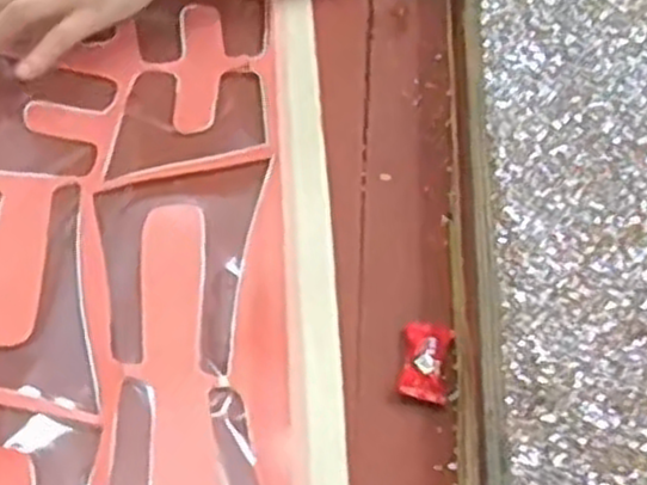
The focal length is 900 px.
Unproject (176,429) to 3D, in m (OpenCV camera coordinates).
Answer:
(-0.080, 0.102, 0.483)

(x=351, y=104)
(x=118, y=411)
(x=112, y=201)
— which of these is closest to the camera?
(x=118, y=411)

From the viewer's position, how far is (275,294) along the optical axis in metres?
0.538

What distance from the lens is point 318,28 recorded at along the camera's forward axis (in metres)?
0.660

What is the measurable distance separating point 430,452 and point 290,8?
346mm

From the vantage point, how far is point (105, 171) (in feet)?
1.888

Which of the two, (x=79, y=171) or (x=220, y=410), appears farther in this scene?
(x=79, y=171)

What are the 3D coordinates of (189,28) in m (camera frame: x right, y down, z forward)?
(-0.098, -0.156, 0.652)

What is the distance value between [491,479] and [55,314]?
0.848ft

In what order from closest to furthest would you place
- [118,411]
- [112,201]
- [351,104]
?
[118,411], [112,201], [351,104]

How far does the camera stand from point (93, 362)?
0.499 meters

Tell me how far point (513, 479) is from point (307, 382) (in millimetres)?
121

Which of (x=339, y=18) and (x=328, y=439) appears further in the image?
(x=339, y=18)

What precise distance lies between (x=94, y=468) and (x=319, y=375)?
0.438 feet

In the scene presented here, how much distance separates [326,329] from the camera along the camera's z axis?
1.739ft

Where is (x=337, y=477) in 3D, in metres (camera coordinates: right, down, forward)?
(0.007, 0.125, 0.476)

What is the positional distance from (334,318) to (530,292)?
0.114 metres

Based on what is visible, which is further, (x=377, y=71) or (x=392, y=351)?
(x=377, y=71)

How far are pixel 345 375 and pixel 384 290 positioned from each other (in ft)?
0.211

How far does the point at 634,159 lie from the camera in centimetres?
60.9

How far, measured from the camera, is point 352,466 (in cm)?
48.1

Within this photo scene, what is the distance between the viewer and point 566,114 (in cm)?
62.0

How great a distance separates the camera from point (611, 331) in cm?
53.5
